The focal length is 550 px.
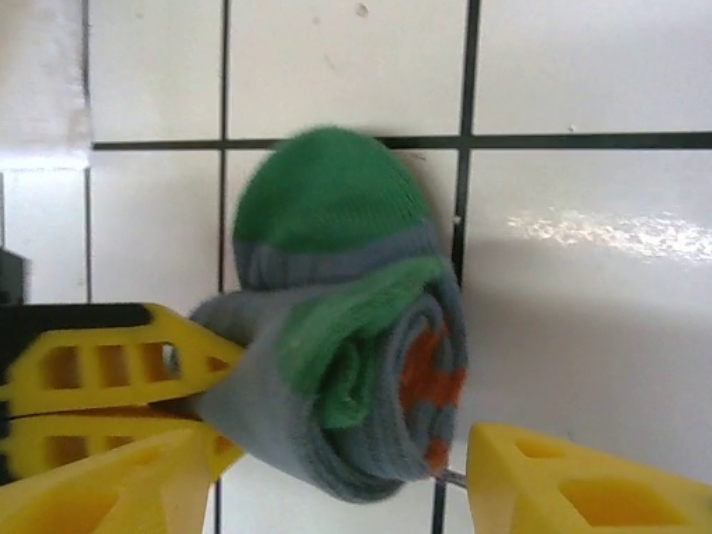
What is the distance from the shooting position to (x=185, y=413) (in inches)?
5.66

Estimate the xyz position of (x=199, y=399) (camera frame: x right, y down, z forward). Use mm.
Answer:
(-41, 35, 143)

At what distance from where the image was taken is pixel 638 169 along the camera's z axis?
0.14 metres

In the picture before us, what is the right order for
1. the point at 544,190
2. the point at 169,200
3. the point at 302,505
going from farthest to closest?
the point at 169,200 > the point at 302,505 > the point at 544,190

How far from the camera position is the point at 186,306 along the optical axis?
0.770 feet

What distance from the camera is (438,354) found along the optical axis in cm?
14.5

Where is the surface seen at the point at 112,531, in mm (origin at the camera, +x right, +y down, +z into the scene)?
(-27, 29, 60)

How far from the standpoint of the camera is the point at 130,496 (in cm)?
6.7

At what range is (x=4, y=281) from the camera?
0.545 ft

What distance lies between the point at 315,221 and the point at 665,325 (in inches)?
3.82

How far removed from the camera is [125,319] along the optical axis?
5.41 inches

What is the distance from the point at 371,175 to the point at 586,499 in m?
0.11

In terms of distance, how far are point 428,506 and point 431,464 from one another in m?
0.05

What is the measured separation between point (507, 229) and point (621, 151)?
34 mm

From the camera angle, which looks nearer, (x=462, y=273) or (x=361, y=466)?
(x=361, y=466)

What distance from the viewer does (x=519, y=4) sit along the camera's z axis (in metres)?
0.15

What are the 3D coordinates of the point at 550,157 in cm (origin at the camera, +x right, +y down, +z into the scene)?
(5.1, -2.9, 14.6)

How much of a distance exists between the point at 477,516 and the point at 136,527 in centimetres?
5.3

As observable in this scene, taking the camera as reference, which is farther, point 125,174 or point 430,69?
point 125,174

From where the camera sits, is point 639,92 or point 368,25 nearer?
point 639,92

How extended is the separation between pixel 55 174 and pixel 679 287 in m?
0.29

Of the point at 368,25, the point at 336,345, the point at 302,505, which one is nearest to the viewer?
the point at 336,345

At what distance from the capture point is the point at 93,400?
13.0 centimetres
